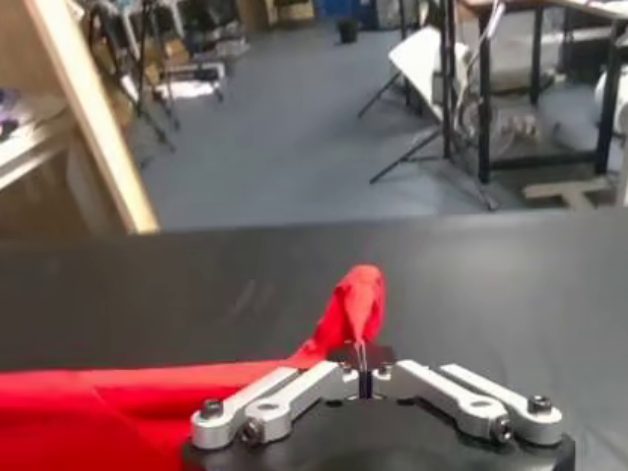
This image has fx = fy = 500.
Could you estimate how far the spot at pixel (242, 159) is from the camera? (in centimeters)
~294.4 cm

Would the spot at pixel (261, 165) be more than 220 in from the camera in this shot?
no

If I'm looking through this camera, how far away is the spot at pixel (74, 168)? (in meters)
~1.138 m

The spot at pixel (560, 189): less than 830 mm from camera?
no

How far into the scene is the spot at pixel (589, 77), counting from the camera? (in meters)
~3.160 m

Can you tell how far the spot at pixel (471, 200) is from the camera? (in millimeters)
~2056 mm

